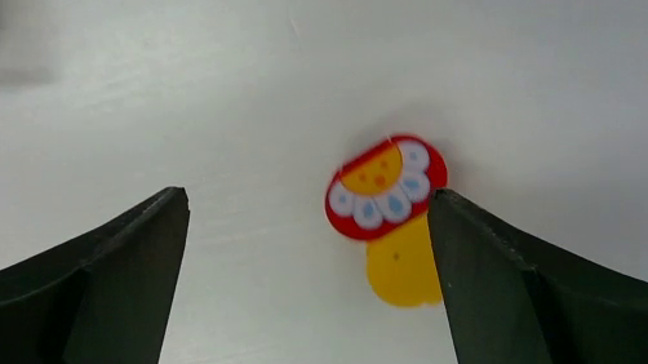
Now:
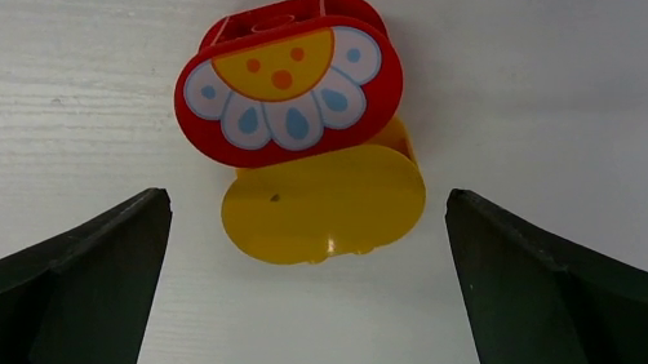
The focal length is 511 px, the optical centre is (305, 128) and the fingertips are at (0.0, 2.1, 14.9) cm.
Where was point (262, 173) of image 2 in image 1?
[383, 242]
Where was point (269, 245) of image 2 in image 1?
[401, 293]
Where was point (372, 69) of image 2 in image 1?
[426, 161]
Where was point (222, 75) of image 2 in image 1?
[347, 187]
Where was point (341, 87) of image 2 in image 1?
[413, 175]
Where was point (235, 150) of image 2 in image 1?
[365, 231]
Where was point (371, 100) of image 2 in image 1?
[431, 179]
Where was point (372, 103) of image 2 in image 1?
[432, 181]
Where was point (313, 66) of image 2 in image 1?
[393, 168]
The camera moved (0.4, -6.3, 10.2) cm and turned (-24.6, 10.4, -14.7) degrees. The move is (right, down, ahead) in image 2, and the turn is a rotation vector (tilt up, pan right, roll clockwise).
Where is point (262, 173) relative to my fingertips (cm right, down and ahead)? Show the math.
In image 1: (383, 242)
Lens distortion: small
Without the rotation = (383, 242) rotated by (24.6, -10.4, 14.7) degrees = (286, 25)
Disparity in y = 25 - 173 = -148 px
Pixels from centre = 25 - 128 = -103 px
Depth = (focal length * move down - pixels from centre * move ahead) / disparity = (511 * (-6.3) - (-103) * 10.2) / (-148) = (-3219.3 - (-1050.6)) / (-148) = -2168.7 / (-148) = 14.7 cm
Right of the camera = (x - centre x) * depth / focal length = (262 - 305) * 14.7 / 511 = -1.2 cm
Down from the camera = (y - centre y) * depth / focal length = (173 - 128) * 14.7 / 511 = 1.3 cm
From the fingertips = (right, down, depth) - fingertips = (-1.2, 1.3, 14.7) - (0.0, 2.1, 14.9) = (-1.2, -0.8, -0.2) cm
Between the fingers? yes
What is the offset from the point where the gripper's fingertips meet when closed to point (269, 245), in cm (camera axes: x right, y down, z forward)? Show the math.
In image 1: (401, 293)
Lens distortion: small
Without the rotation = (401, 293) rotated by (24.6, -10.4, 14.7) degrees = (290, 75)
Disparity in y = 75 - 245 = -170 px
Pixels from centre = 75 - 128 = -53 px
Depth = (focal length * move down - pixels from centre * move ahead) / disparity = (511 * (-6.3) - (-53) * 10.2) / (-170) = (-3219.3 - (-540.6)) / (-170) = -2678.7 / (-170) = 15.8 cm
Right of the camera = (x - centre x) * depth / focal length = (269 - 305) * 15.8 / 511 = -1.1 cm
Down from the camera = (y - centre y) * depth / focal length = (245 - 128) * 15.8 / 511 = 3.6 cm
From the fingertips = (right, down, depth) - fingertips = (-1.1, 3.6, 15.8) - (0.0, 2.1, 14.9) = (-1.1, 1.5, 0.9) cm
Between the fingers? maybe
